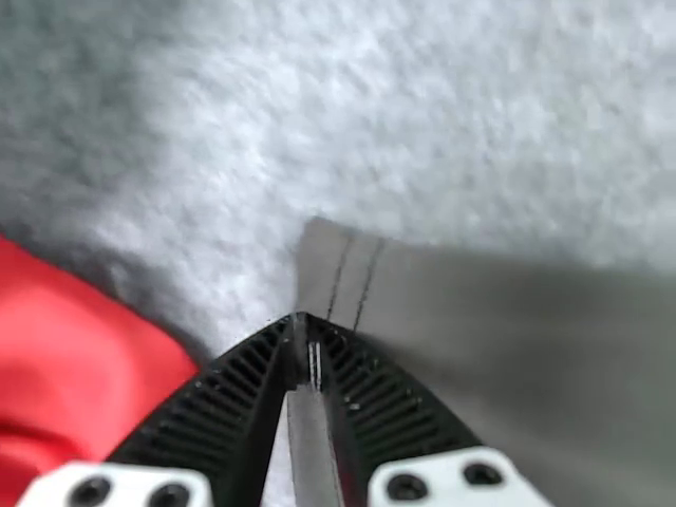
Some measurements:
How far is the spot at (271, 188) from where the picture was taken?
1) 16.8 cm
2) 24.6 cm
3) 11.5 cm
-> 3
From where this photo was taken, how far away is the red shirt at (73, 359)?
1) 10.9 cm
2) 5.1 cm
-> 1
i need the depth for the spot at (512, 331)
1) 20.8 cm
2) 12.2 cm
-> 2
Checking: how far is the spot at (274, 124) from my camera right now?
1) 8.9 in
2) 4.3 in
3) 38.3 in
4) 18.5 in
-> 2
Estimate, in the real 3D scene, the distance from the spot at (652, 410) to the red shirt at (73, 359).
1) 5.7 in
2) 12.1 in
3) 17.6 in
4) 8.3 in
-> 1
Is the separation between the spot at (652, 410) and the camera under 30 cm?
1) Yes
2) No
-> 1
